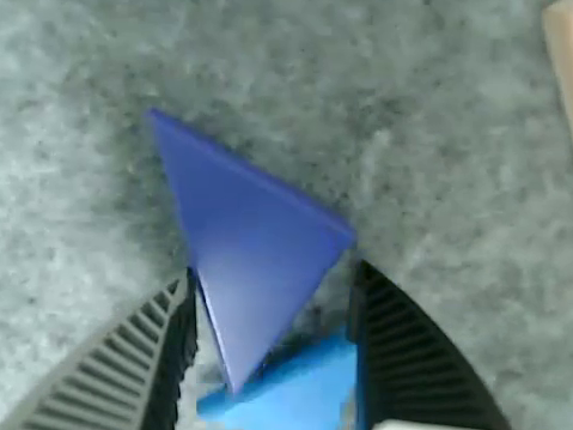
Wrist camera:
From the camera's viewpoint, the farther of point (x=384, y=416) and the dark blue triangle located at (x=245, y=237) is the dark blue triangle located at (x=245, y=237).
Comparing how far point (x=390, y=225) and point (x=223, y=42) are from the camera, the nearer is point (x=223, y=42).
Relative to the camera, point (x=193, y=256) sits at a depth of 113 mm.
A string stretched from point (x=384, y=416) to the dark blue triangle located at (x=245, y=237) would measure 44 mm.
In this image, the depth of point (x=217, y=197) is roughly 108 mm.
